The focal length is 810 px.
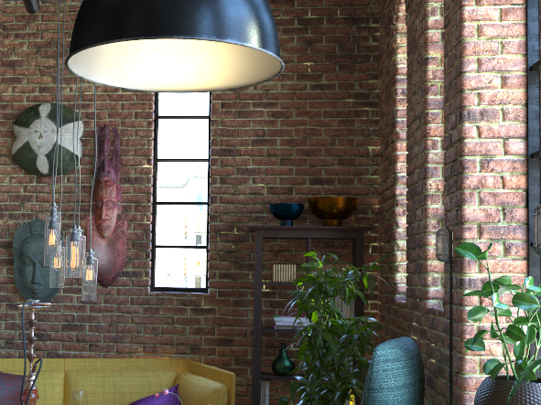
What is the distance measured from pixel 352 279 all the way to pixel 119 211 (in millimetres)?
1954

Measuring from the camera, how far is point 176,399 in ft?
16.7

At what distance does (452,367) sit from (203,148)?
9.47 ft

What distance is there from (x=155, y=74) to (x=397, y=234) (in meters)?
2.97

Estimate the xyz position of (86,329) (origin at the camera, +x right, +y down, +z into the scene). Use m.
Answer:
(-1.28, 0.89, 5.52)

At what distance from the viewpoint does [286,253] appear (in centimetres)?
558

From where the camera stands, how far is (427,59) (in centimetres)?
407

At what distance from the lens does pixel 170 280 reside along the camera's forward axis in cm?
568

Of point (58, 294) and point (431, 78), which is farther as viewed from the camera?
point (58, 294)

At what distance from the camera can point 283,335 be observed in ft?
18.1

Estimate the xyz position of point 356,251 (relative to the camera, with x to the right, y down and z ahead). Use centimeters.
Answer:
(54, 32, 524)

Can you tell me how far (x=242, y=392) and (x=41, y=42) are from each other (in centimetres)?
286

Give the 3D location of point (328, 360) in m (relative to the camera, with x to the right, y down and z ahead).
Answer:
(0.30, 0.82, 4.25)

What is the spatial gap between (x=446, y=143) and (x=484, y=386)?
3.89 ft

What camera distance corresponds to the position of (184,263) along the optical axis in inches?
224

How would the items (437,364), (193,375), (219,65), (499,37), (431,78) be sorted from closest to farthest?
1. (219,65)
2. (499,37)
3. (437,364)
4. (431,78)
5. (193,375)

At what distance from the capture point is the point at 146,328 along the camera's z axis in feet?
18.1

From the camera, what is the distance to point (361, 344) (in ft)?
15.0

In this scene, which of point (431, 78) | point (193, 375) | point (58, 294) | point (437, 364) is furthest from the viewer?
point (58, 294)

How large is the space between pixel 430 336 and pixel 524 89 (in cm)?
119

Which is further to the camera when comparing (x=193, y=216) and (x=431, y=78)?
(x=193, y=216)

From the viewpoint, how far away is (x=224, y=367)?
552 centimetres

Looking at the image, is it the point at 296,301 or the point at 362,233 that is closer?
the point at 296,301
